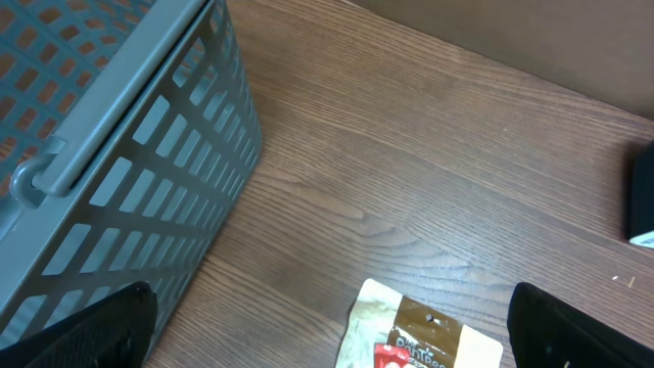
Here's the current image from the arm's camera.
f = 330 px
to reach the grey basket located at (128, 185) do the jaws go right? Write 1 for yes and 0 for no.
0

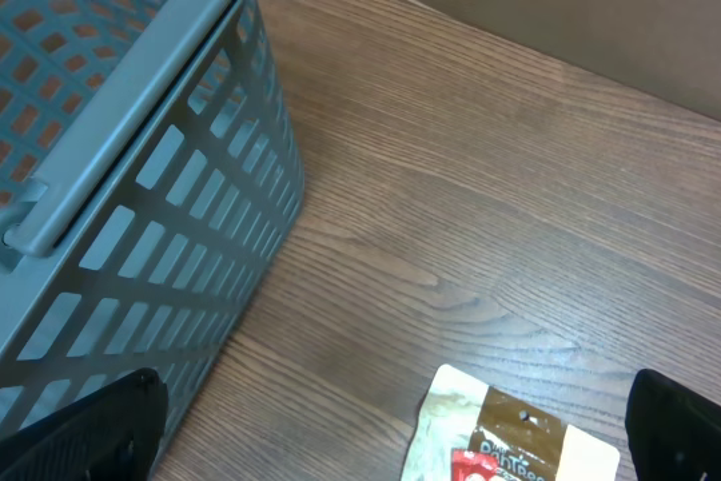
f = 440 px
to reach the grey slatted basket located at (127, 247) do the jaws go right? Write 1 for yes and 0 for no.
0

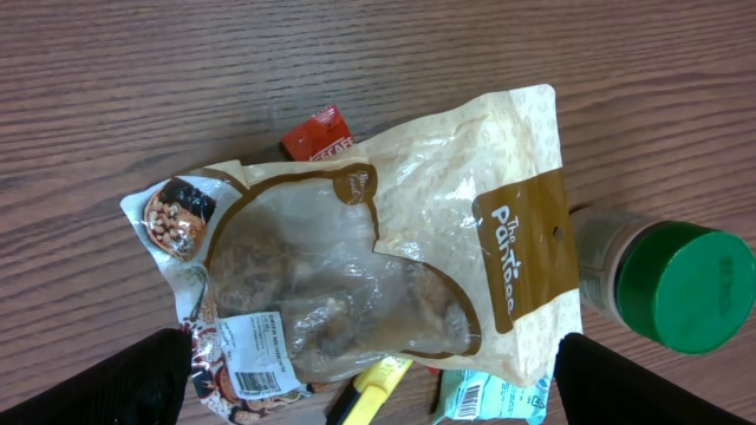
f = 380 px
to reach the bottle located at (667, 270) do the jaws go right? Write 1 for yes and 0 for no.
1

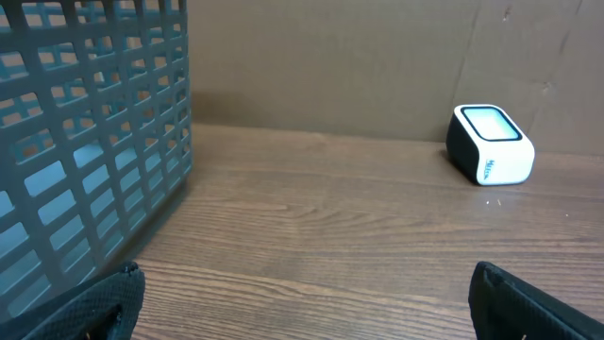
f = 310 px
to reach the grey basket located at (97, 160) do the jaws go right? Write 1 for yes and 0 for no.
0

